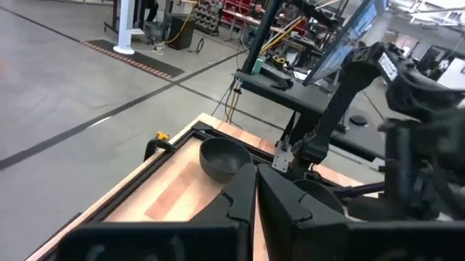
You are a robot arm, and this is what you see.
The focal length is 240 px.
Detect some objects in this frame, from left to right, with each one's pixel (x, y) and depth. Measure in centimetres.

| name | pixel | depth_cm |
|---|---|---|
| orange and black clamp | [160, 141] | 65.6 |
| black floor mat | [161, 69] | 332.0 |
| black bowl | [221, 159] | 70.3 |

